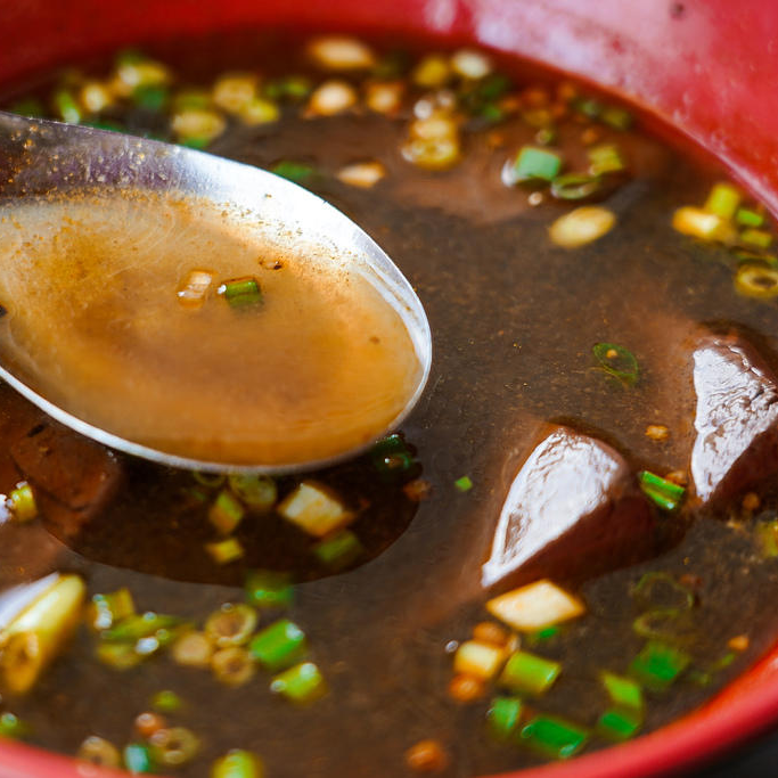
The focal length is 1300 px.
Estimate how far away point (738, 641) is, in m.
0.154
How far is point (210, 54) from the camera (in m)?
0.222
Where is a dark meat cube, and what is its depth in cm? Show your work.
Position in the image: (570, 515)
Opposite edges: (483, 574), (632, 473)
Apparent size = sqrt((632 - 483)^2 + (574 - 473)^2) = 180 px
Actual size ≈ 2.2 cm
Distance from the camera = focal length * actual size / apparent size = 1300 * 2.2 / 180 = 15.9 cm
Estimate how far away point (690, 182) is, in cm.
20.3
